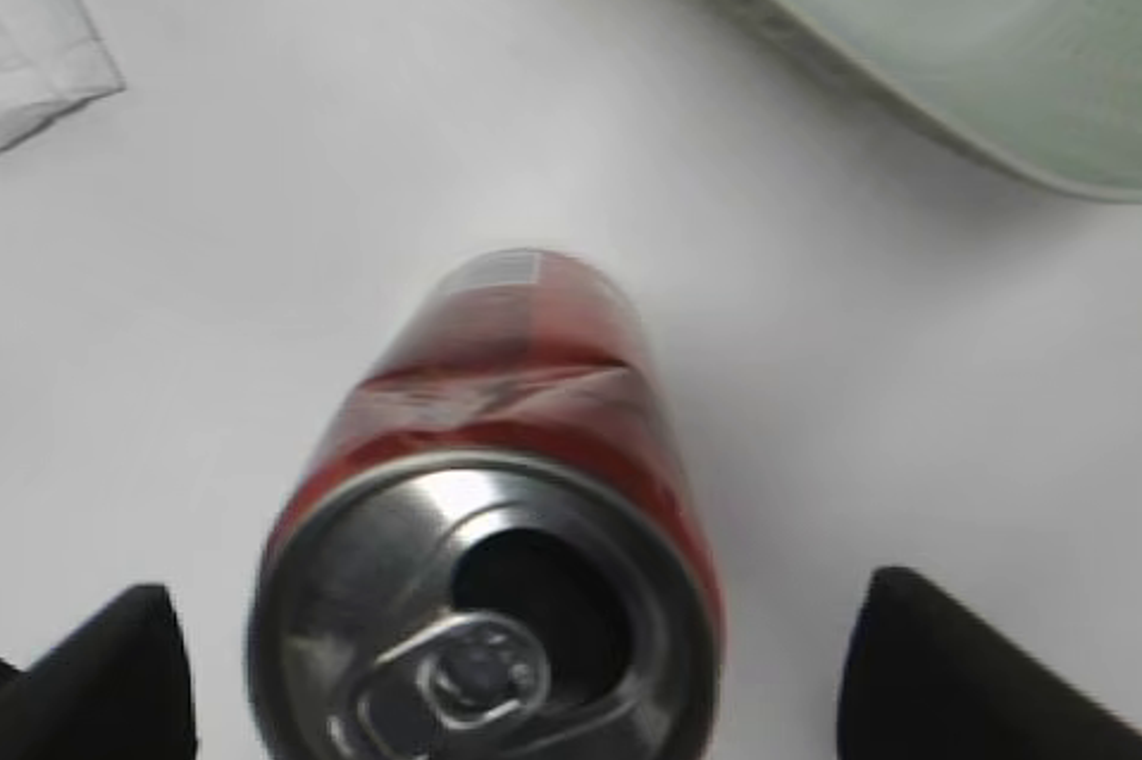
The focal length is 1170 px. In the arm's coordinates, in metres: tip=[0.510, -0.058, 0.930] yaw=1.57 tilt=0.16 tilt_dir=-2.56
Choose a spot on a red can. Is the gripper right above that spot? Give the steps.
Red can: pixel (487, 623)
Where the gripper would land: (523, 658)
Offset right in the image ≈ -0.004 m
Offset up in the image ≈ 0.004 m
Image right, in the arm's axes = (cos(yaw), sin(yaw)) = (cos(1.57), sin(1.57)) = (0.001, 1.000)
Image up, in the arm's axes = (-sin(yaw), cos(yaw)) = (-1.000, 0.001)
Move = offset right × image right + offset up × image up = -0.004 × (0.001, 1.000) + 0.004 × (-1.000, 0.001) = (-0.004, -0.004) m
Target = tip + move = (0.510, -0.058) + (-0.004, -0.004) = (0.506, -0.062) m
Length of the move = √((-0.004)² + (-0.004)²) = 0.006 m
Lined up (within 0.02 m)? 0.006 < 0.02, so yes
